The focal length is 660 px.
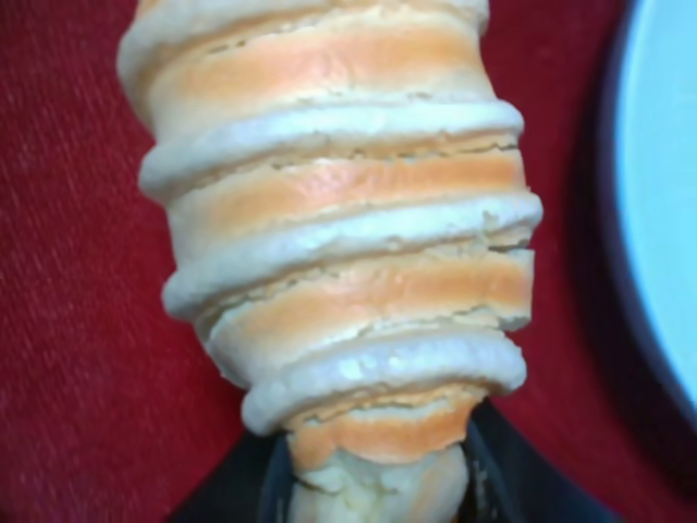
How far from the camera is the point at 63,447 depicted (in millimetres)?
169

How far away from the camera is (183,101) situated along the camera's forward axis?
0.09m

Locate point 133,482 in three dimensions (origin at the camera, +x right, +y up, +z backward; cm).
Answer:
(-5.5, -5.6, -17.1)

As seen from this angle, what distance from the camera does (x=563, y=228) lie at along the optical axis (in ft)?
0.59

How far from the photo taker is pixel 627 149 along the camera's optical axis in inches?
5.90

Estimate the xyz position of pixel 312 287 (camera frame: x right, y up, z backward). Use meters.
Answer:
(-0.005, -0.003, -0.085)

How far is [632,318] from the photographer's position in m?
0.16

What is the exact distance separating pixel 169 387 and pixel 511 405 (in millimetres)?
91

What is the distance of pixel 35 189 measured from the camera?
0.17m

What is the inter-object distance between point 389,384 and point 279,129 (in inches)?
1.37

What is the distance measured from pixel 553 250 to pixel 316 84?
0.11 metres

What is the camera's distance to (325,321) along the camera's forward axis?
8.5 centimetres

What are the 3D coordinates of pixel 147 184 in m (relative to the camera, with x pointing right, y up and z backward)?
(-0.029, 0.011, -0.094)

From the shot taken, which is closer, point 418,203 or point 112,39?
point 418,203

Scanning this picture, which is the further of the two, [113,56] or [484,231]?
[113,56]

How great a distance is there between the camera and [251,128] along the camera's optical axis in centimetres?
8.4

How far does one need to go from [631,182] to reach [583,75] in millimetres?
44

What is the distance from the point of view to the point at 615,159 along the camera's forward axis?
0.15 meters

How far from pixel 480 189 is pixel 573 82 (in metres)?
0.10

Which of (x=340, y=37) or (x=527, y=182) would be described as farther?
(x=527, y=182)
